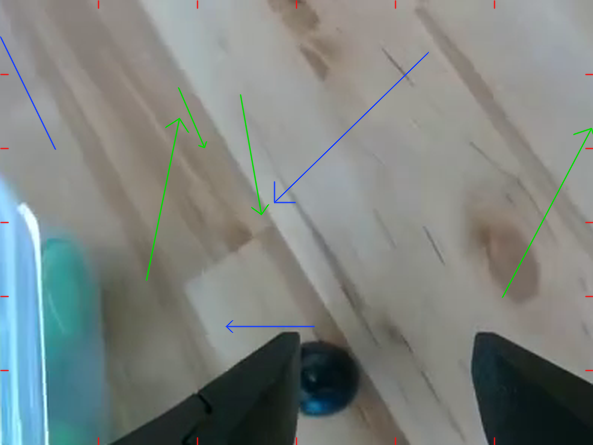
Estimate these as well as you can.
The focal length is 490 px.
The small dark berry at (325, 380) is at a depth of 16.6 cm.
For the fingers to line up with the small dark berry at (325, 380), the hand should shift 2.0 cm left.
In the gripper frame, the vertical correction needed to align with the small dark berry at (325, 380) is 3.6 cm down.
